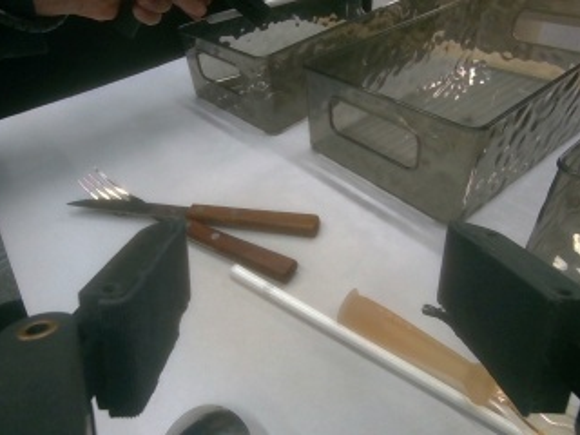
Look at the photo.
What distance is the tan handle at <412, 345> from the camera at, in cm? 19.6
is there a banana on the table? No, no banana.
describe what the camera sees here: A dark two-jaw gripper is over a white table with a fork and knife, a white rod, a tan-handled item and clear grey bins.
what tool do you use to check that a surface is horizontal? A spirit level.
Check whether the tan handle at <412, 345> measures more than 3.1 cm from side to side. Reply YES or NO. NO
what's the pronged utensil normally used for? A fork is used to spear and lift food when eating.
